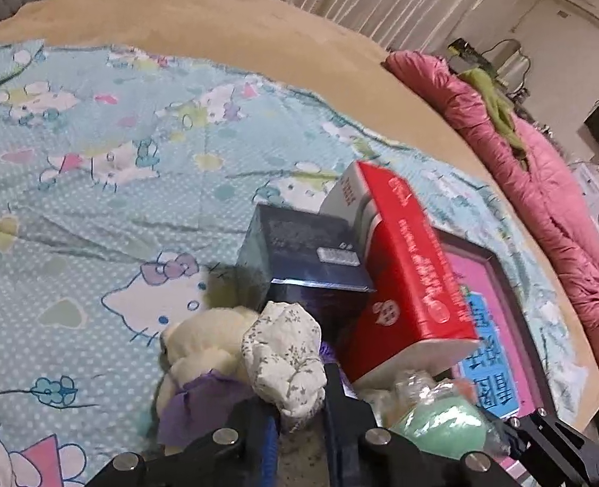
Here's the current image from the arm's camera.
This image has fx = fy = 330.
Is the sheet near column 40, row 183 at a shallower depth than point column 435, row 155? Yes
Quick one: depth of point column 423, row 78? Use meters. 0.964
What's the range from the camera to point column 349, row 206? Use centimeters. 26.2
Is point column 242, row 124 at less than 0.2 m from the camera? No
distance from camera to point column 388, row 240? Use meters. 0.218
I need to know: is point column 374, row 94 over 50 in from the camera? No
